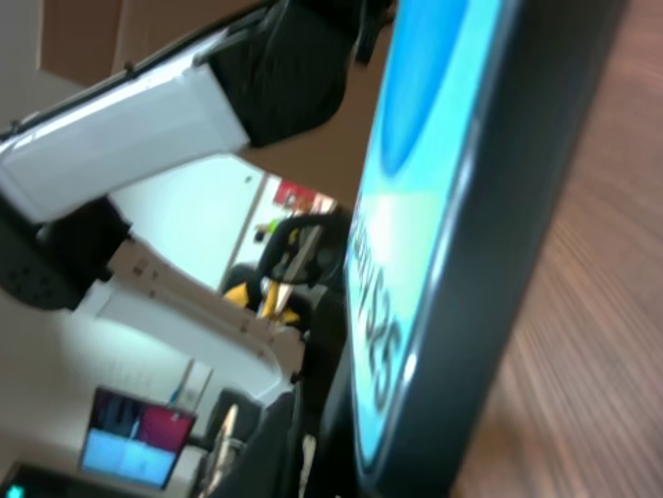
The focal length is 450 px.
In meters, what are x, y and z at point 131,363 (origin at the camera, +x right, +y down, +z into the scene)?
(-1.275, 0.727, 2.832)

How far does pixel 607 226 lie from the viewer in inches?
13.54

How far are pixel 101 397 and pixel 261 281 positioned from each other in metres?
1.05

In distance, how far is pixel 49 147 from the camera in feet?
0.90

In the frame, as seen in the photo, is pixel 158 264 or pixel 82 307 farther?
pixel 158 264

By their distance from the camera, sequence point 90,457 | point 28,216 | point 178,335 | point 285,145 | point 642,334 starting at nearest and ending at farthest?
point 642,334
point 28,216
point 178,335
point 285,145
point 90,457

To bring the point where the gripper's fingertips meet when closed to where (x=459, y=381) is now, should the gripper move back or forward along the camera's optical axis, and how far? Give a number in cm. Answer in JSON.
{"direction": "back", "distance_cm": 4.9}

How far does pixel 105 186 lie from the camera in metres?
0.29

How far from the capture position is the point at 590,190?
375mm

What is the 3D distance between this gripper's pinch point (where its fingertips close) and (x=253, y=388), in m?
0.33

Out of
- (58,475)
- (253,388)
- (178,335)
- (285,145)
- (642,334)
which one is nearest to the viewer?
(642,334)

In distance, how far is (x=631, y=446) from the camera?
26.3 centimetres

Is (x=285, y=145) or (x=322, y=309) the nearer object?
(x=285, y=145)

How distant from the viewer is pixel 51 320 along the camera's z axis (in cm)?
269.8

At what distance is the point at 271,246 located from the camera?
2.08 m

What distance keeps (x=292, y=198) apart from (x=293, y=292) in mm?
528

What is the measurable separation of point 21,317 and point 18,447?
104.4cm

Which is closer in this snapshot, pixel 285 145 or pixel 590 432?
pixel 590 432

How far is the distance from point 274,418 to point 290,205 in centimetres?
238.0

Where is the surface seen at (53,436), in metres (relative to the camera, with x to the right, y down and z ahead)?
(-1.909, 1.283, 3.020)

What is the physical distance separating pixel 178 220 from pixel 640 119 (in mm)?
2351

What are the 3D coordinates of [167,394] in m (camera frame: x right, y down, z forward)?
(-1.075, 0.956, 2.917)

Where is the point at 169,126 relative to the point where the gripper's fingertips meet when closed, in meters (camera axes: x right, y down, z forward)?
(-0.089, -0.103, 0.153)

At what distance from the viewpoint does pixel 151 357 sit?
2.82 m

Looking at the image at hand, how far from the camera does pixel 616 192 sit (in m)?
0.35

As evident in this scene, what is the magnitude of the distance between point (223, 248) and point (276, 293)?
1.616ft

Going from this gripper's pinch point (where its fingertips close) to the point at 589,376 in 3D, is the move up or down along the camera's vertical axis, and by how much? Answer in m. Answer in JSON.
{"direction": "down", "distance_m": 0.053}
